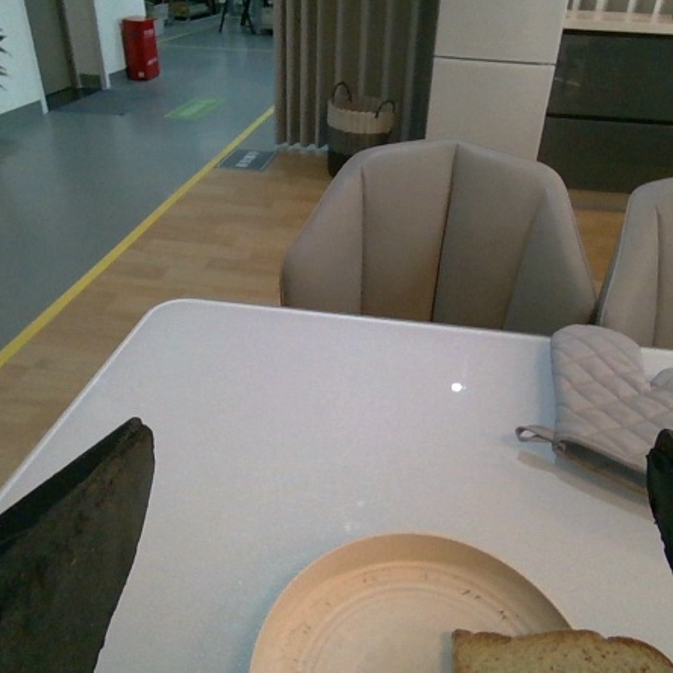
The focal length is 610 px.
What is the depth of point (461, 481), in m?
0.558
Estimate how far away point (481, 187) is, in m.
0.853
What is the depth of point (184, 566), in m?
0.475
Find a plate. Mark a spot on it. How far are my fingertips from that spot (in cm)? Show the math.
Where the fingertips would meet: at (394, 444), depth ~ 10.2 cm
Plate: at (388, 605), depth ~ 43.8 cm
Ahead = object depth - fingertip depth = 43.8 - 10.2 = 33.6 cm
Right of the fingertips ~ 2.5 cm
Down from the fingertips ~ 18.9 cm
Distance = sqrt(ahead**2 + right**2 + down**2) = sqrt(33.6**2 + 2.5**2 + 18.9**2) = 38.6 cm
